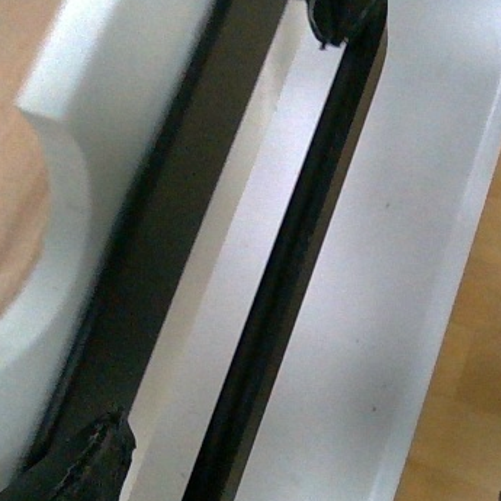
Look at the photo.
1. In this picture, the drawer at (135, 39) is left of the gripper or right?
left
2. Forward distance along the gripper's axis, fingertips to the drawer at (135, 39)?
24 mm
